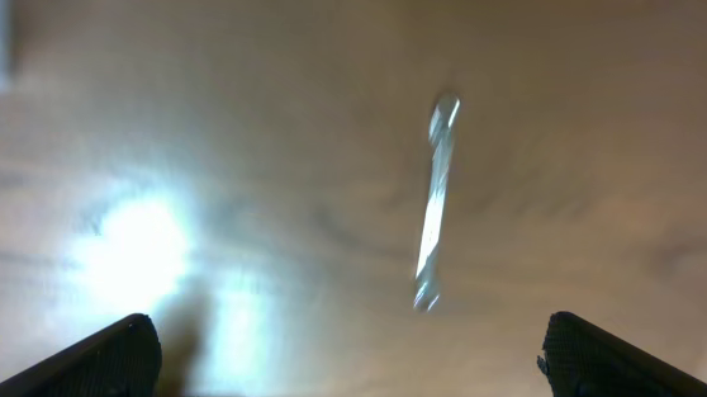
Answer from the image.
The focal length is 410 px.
Counting only the direction the gripper points, the shiny metal wrench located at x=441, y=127 is ahead of the jaw tips by 9 in.
The side-to-side move that centers the gripper on the shiny metal wrench is 3 in right.
